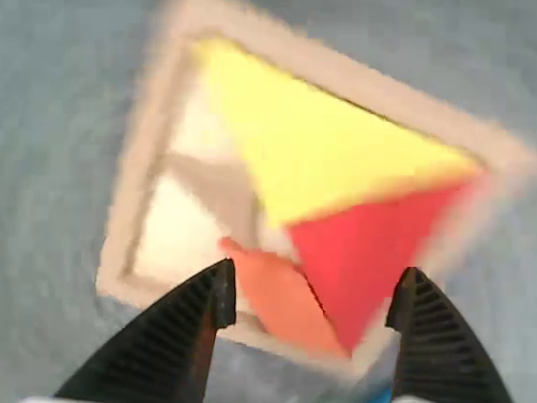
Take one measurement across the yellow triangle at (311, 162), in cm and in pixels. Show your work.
Physical size ≈ 4.7 cm
Edge pixels: (283, 222), (341, 100)
Size in pixels = √((341 - 283)² + (222 - 100)²) = 135 px
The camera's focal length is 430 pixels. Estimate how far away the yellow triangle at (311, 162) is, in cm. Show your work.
Depth = focal length × physical size / size in pixels = 430 × 4.7 / 135 = 15.0 cm
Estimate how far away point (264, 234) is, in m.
0.166
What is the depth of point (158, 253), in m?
0.177
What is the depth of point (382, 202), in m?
0.146
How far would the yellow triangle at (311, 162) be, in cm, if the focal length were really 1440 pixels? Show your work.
Depth = focal length × physical size / size in pixels = 1440 × 4.7 / 135 = 50.1 cm
